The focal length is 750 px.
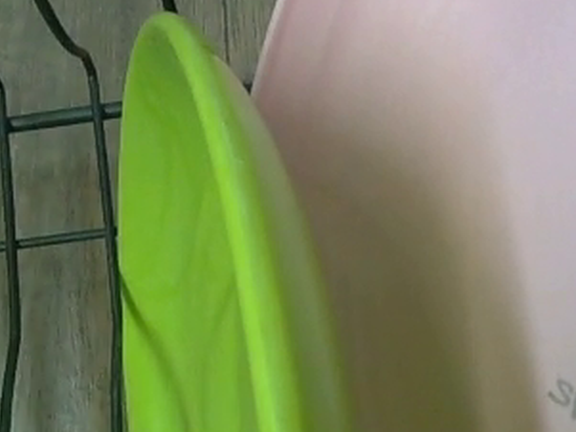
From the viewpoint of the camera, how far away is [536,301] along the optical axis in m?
0.126

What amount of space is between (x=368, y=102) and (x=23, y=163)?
125 mm

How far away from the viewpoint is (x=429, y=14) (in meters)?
0.146

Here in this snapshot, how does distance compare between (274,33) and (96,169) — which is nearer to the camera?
(274,33)

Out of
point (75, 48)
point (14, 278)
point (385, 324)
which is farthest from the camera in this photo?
point (75, 48)

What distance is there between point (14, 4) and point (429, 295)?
0.585 ft

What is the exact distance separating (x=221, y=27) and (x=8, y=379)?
4.96 inches

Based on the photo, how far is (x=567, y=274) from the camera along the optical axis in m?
0.122

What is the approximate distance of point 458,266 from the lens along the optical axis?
14.0 cm

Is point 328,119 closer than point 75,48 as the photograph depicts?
Yes

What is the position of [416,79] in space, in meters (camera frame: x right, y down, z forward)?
(0.025, -0.027, 0.148)

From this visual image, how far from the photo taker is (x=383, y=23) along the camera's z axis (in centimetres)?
15.1

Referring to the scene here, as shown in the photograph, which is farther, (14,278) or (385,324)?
(14,278)

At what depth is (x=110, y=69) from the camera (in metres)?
0.241

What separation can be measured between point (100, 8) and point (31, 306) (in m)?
0.099

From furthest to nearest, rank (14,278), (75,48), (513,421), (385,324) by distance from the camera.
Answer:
(75,48)
(14,278)
(385,324)
(513,421)

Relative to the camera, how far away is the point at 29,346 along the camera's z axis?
0.214 m

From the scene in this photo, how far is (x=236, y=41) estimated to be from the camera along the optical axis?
9.59 inches

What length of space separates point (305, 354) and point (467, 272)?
0.067 metres

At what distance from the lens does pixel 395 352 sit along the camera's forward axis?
147 millimetres

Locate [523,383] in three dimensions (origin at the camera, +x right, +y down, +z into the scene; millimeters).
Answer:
(41, 29, 127)

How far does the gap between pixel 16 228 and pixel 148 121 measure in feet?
0.277

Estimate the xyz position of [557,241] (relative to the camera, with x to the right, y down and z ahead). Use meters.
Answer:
(0.046, 0.004, 0.124)
